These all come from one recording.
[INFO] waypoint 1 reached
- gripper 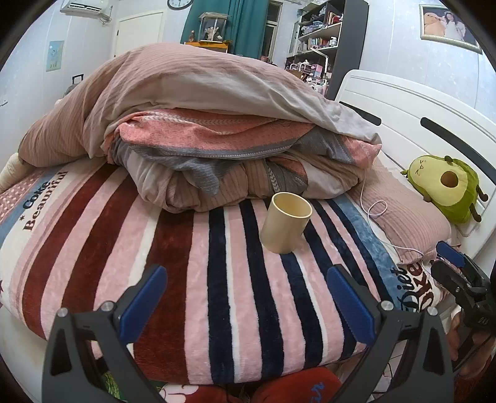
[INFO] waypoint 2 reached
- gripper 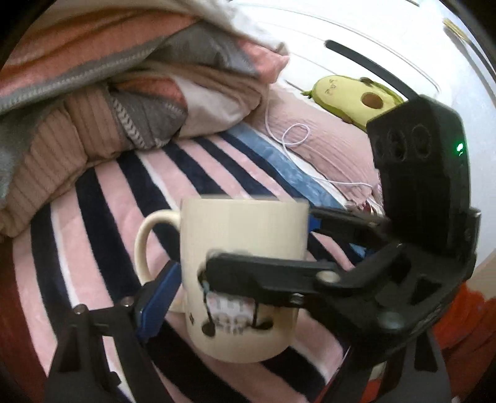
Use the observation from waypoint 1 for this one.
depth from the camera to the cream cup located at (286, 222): 13 in
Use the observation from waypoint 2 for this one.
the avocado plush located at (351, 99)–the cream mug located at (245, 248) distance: 26 in
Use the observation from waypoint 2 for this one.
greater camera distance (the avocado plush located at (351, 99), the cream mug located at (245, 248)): the avocado plush
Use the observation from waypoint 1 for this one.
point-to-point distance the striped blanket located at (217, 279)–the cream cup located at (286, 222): 6 in
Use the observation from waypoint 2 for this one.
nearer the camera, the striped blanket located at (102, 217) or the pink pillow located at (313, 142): the striped blanket
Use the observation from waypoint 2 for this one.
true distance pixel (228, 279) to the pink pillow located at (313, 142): 15 in
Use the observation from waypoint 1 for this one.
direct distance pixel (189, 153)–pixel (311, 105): 12 in
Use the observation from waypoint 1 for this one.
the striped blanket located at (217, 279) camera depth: 11 in
